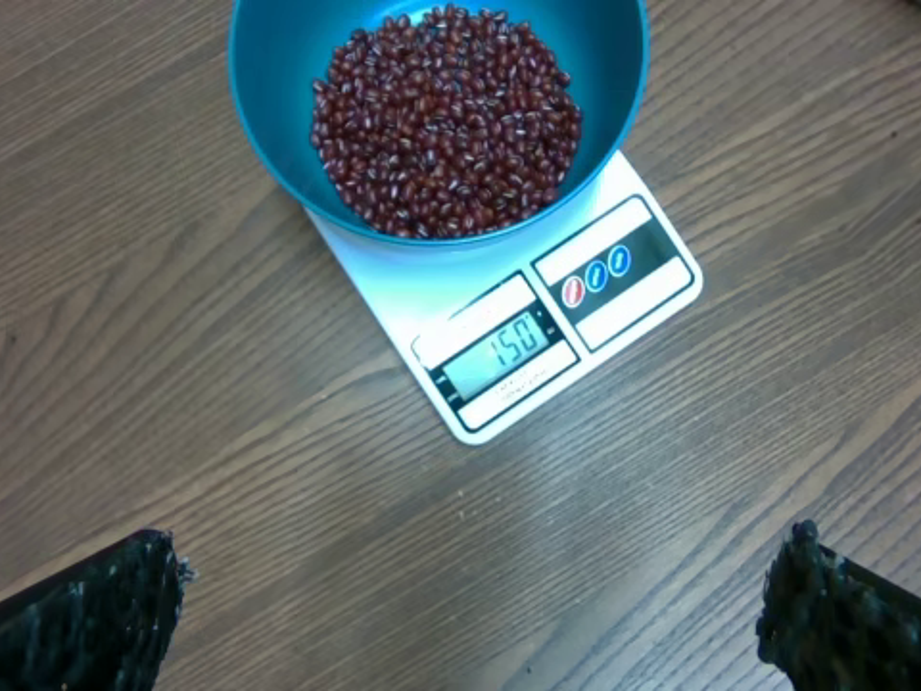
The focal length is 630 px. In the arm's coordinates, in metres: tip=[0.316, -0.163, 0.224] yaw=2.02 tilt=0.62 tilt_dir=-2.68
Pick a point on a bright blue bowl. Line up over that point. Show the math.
Bright blue bowl: at (286, 35)
Going straight down, the gripper lands at: (485, 484)
Gap right in the image ≈ -0.090 m
Gap up in the image ≈ 0.199 m
Image right, in the arm's axes = (cos(yaw), sin(yaw)) = (cos(2.02), sin(2.02)) = (-0.434, 0.901)
Image up, in the arm's axes = (-sin(yaw), cos(yaw)) = (-0.901, -0.434)
Move = gap right · image right + gap up · image up = -0.090 · (-0.434, 0.901) + 0.199 · (-0.901, -0.434) = (-0.140, -0.167) m
New position = tip + move = (0.316, -0.163) + (-0.140, -0.167) = (0.176, -0.330) m
Distance to move = √((-0.140)² + (-0.167)²) = 0.218 m
Lined up already (within 0.02 m)? 0.218 ≥ 0.02, so no
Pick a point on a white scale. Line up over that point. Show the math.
White scale: at (513, 309)
Going straight down, the gripper lands at: (485, 484)
Gap right in the image ≈ 0.013 m
Gap up in the image ≈ 0.087 m
Image right, in the arm's axes = (cos(yaw), sin(yaw)) = (cos(2.02), sin(2.02)) = (-0.434, 0.901)
Image up, in the arm's axes = (-sin(yaw), cos(yaw)) = (-0.901, -0.434)
Move = gap right · image right + gap up · image up = 0.013 · (-0.434, 0.901) + 0.087 · (-0.901, -0.434) = (-0.084, -0.026) m
New position = tip + move = (0.316, -0.163) + (-0.084, -0.026) = (0.232, -0.189) m
Distance to move = √((-0.084)² + (-0.026)²) = 0.088 m
Lined up already (within 0.02 m)? 0.088 ≥ 0.02, so no
